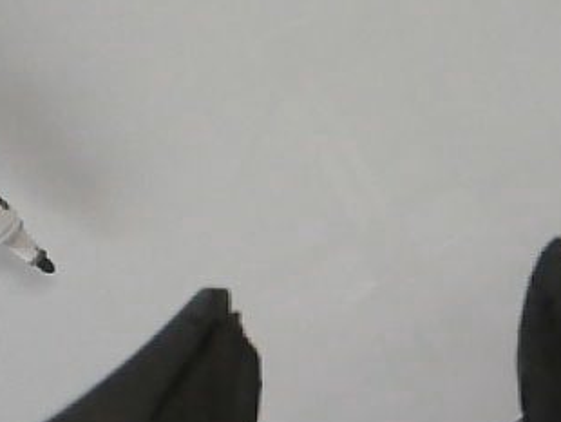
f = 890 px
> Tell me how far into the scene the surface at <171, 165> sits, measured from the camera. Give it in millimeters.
359
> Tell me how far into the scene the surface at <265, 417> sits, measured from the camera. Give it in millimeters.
414
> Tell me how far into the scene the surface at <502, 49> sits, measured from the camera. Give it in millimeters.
388
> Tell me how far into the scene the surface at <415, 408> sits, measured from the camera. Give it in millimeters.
444
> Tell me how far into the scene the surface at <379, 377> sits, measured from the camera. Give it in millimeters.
429
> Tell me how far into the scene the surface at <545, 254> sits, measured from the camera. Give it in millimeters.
119
